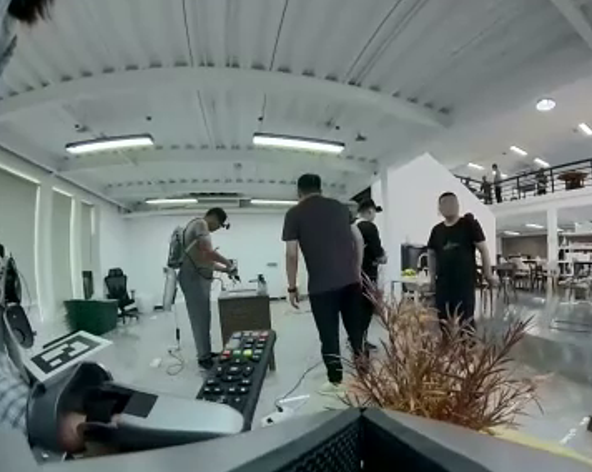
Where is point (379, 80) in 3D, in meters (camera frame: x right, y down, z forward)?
(0.742, -1.585, 2.315)

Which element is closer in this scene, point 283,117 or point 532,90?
point 532,90

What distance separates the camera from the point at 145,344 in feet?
10.736

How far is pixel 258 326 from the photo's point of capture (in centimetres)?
223.7

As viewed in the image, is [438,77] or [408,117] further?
[408,117]

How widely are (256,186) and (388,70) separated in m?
3.782

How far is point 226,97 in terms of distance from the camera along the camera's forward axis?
2773mm

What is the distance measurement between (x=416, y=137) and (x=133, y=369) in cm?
435.9

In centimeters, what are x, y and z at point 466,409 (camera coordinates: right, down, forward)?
(14.6, 15.2, 15.3)

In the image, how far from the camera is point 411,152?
10.714 feet

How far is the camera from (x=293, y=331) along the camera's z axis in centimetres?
352.5

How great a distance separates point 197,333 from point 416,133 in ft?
11.600

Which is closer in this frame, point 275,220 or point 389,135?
point 389,135

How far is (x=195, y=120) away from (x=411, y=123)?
2.696 meters

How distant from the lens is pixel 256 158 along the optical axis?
4.169 m

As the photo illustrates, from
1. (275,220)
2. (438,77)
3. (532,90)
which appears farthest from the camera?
(275,220)

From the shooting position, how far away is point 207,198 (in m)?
5.946

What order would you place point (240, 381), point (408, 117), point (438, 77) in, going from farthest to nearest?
point (408, 117) > point (438, 77) > point (240, 381)

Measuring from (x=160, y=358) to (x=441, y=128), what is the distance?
4.251 meters

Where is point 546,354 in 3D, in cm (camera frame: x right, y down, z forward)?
(209.0, 93.3, 128.5)

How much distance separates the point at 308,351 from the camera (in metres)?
2.672

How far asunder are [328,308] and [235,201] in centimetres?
465.5

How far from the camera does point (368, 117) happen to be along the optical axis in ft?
9.928
